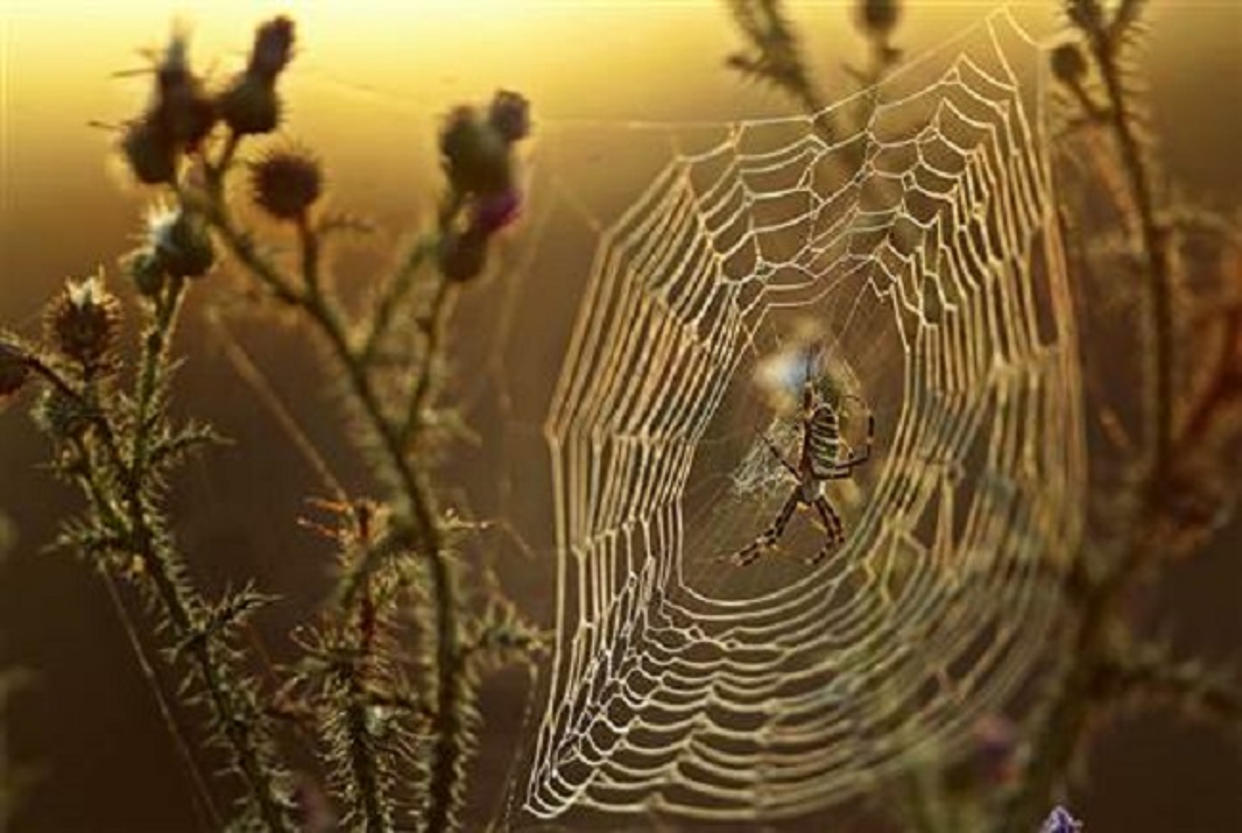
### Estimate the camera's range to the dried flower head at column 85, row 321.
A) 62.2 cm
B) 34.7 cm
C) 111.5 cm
C)

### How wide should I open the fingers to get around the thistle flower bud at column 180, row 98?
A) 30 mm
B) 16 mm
B)

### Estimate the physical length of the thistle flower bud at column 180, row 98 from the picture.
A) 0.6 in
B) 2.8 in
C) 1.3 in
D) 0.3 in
C)

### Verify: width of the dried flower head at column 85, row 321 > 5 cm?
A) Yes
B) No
B)

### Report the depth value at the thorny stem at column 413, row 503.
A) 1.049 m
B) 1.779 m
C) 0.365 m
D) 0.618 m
A)

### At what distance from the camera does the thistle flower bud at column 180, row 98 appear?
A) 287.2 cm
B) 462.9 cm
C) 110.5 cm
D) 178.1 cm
C)

